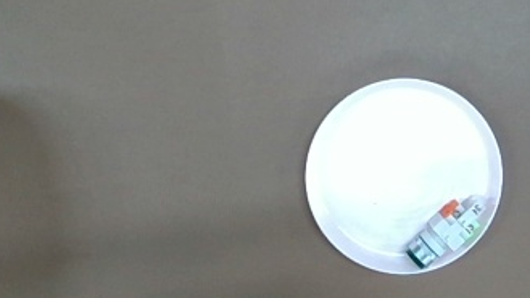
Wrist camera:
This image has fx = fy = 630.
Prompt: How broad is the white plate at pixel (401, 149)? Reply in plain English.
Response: It measures about 18.4 cm.

